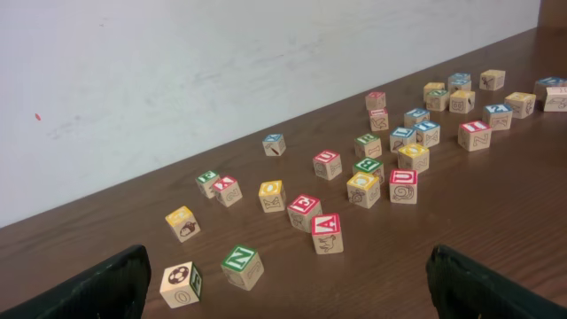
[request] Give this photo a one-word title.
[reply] Scattered
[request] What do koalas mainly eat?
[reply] Eucalyptus leaves
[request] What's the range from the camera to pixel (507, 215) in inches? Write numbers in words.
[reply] Twelve inches.
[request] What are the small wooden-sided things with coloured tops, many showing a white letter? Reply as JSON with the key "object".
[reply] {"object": "alphabet blocks"}
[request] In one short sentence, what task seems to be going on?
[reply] The gripper seems to be set up to pick up or sort the cubes spread over the brown surface.
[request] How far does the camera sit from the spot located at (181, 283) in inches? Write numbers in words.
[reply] Eleven inches.
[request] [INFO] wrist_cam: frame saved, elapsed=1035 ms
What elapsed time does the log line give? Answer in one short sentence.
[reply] The elapsed time is 1035 ms.
